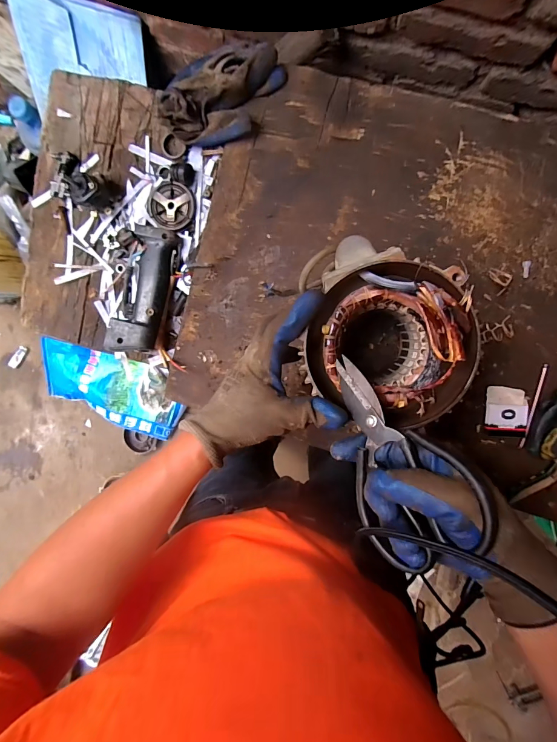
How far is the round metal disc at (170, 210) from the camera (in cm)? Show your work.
Opposite edges: (174, 182), (174, 232)
Actual size ~ 7.0 cm
Size in the image = 232 - 182 = 50 px
Focal length ~ 350 px
Depth = focal length * actual size / size in the image = 350 * 7.0 / 50 = 49.0 cm
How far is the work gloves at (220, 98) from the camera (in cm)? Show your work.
Opposite edges: (165, 126), (285, 67)
Actual size ~ 17.3 cm
Size in the image = sqrt((285 - 165)**2 + (126 - 67)**2) = 134 px
Depth = focal length * actual size / size in the image = 350 * 17.3 / 134 = 45.2 cm
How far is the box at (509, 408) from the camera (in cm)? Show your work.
Opposite edges: (505, 386), (505, 436)
Actual size ~ 6.5 cm
Size in the image = 436 - 386 = 50 px
Depth = focal length * actual size / size in the image = 350 * 6.5 / 50 = 45.5 cm
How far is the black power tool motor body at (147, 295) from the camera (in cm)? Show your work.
Opposite edges: (159, 228), (128, 352)
Actual size ~ 17.9 cm
Size in the image = sqrt((159 - 128)**2 + (352 - 228)**2) = 128 px
Depth = focal length * actual size / size in the image = 350 * 17.9 / 128 = 48.9 cm
